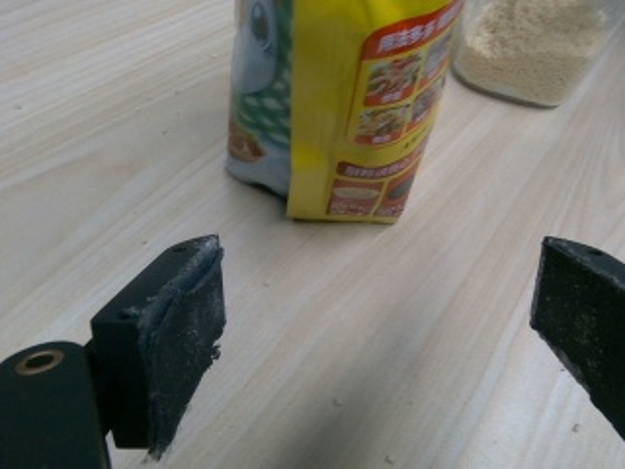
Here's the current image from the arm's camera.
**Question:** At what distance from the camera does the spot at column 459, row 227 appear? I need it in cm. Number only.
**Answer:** 17.9

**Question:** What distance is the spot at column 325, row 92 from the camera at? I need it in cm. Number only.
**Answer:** 11.1

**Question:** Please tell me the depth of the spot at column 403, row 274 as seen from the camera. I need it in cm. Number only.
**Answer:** 16.4

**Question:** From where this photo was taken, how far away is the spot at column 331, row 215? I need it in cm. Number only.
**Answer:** 16.6

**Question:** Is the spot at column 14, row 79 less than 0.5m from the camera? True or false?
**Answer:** true

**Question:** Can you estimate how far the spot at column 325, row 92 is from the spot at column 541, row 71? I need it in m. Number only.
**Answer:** 0.165

